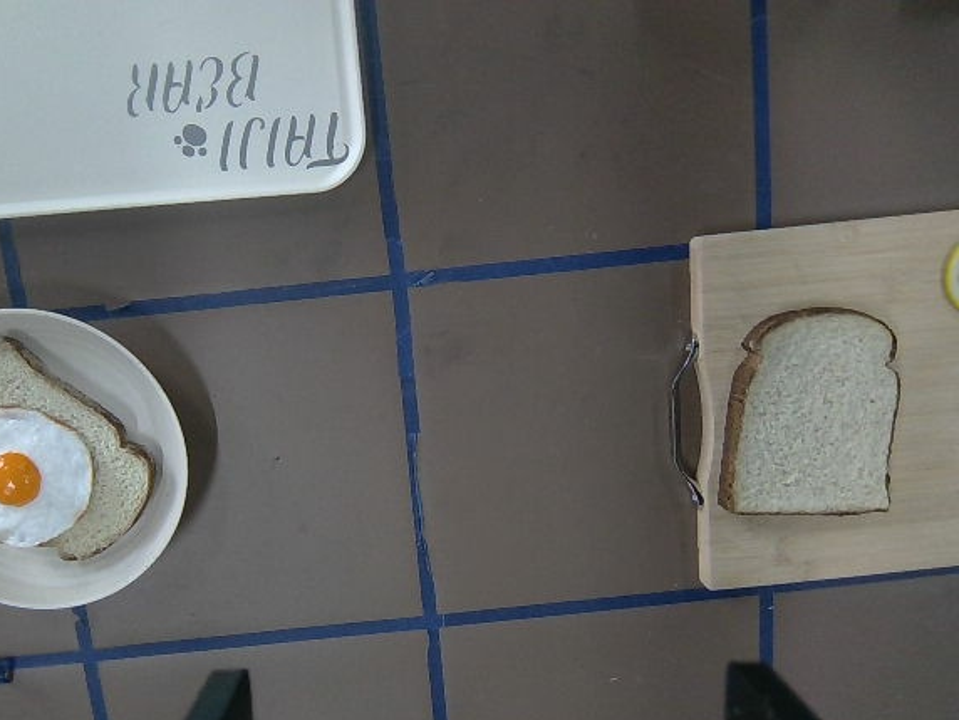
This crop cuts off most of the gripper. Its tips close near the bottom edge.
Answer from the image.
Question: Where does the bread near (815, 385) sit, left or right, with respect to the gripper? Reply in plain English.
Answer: With the gripper as reference, the bread near (815, 385) sits to the right.

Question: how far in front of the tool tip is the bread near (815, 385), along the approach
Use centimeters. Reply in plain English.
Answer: Counting only the direction the gripper points, the bread near (815, 385) is ahead of the jaw tips by 33.6 centimeters.

